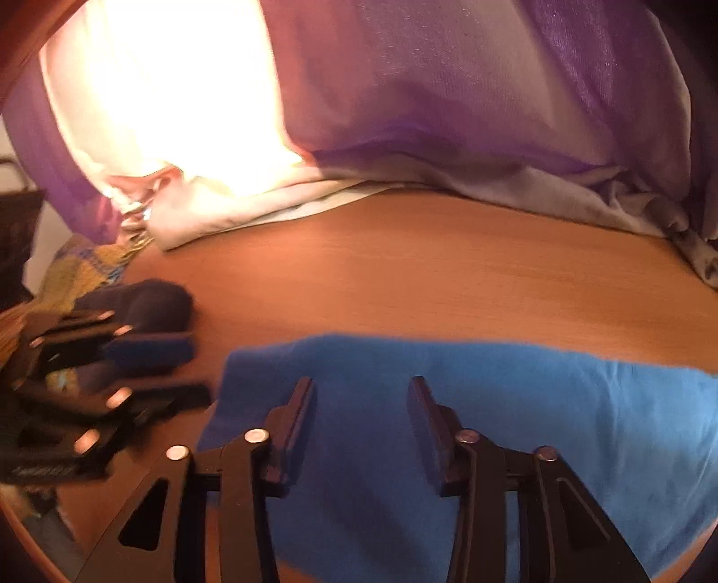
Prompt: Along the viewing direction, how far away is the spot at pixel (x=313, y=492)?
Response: 11.8 cm

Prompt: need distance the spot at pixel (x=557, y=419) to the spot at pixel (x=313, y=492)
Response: 13.4 cm

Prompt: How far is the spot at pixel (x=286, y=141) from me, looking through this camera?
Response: 29.0 cm

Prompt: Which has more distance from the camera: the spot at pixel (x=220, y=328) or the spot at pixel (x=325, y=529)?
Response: the spot at pixel (x=220, y=328)

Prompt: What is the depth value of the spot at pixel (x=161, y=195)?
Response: 37.4 cm

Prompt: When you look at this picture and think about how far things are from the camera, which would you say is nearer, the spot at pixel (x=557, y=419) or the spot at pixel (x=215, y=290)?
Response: the spot at pixel (x=557, y=419)

